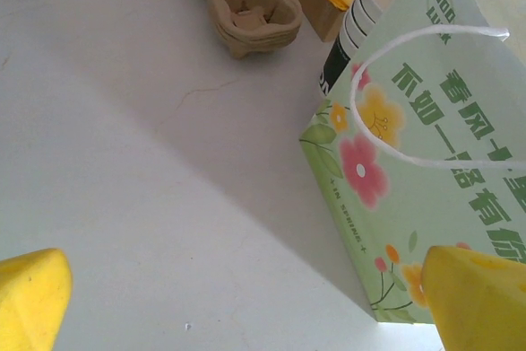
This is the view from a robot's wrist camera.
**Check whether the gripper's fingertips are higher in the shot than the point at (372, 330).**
yes

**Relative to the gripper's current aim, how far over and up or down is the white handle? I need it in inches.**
5 inches to the right; 2 inches up

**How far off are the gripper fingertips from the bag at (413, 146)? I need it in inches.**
roughly 8 inches

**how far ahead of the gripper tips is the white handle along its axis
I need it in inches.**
roughly 4 inches

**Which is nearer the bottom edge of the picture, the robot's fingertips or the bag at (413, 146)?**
the robot's fingertips

